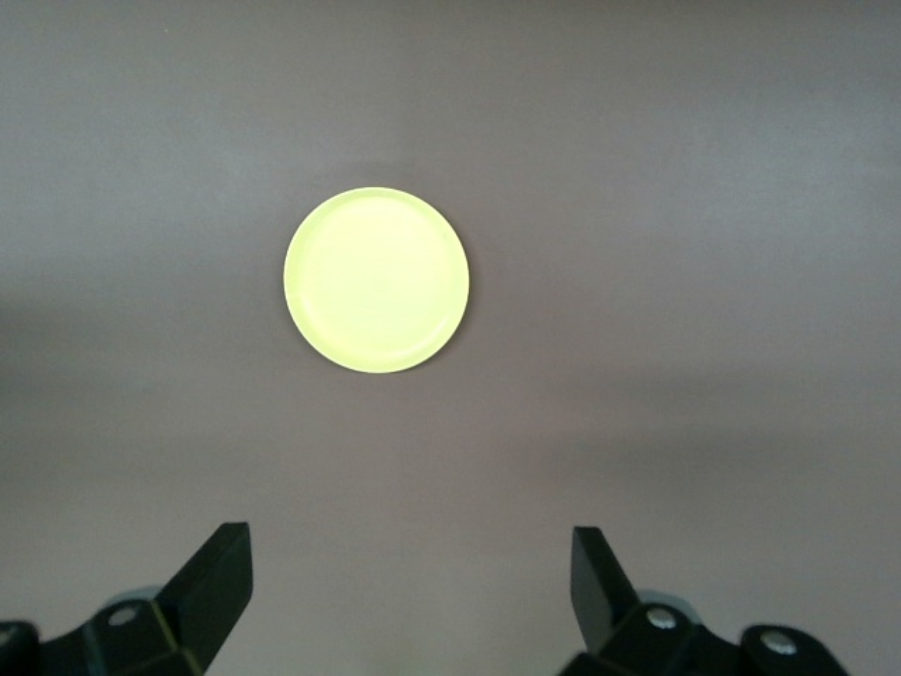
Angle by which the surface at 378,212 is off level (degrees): 4°
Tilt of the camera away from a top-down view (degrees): 9°
